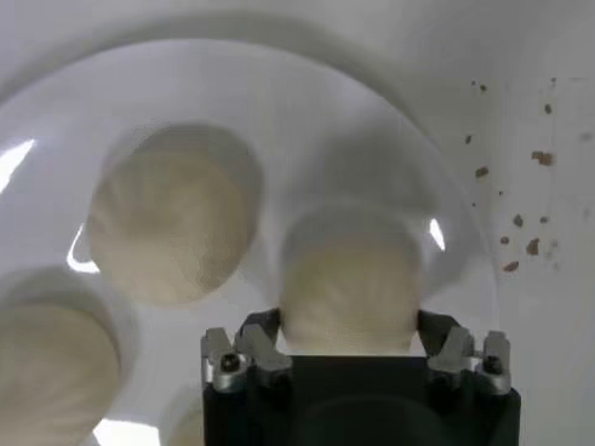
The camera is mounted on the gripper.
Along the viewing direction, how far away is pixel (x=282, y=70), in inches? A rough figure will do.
8 in.
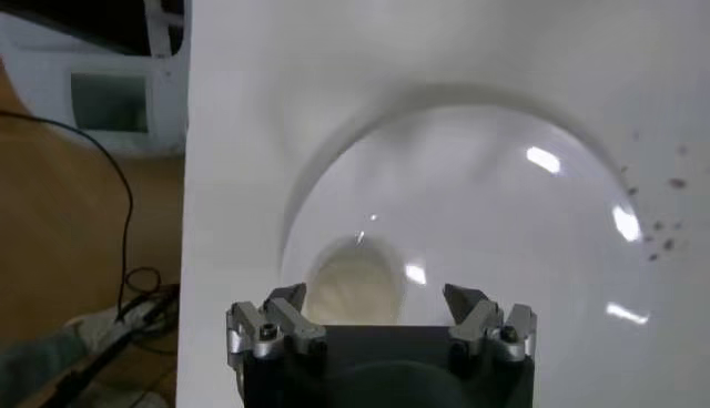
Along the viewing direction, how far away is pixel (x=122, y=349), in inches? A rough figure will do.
28 in.
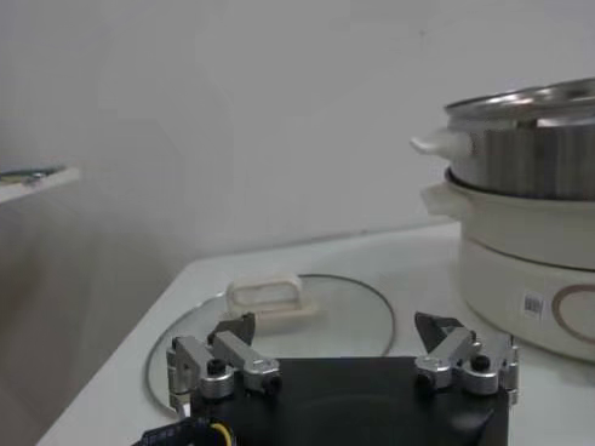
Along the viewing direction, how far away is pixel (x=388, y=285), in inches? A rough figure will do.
21 in.
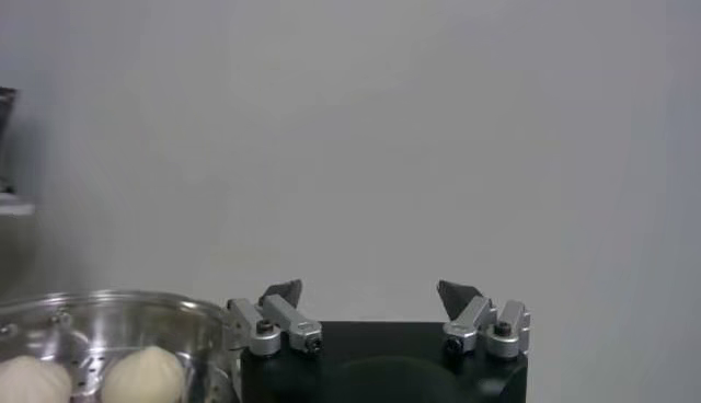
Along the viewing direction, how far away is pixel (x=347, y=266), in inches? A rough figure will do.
22 in.
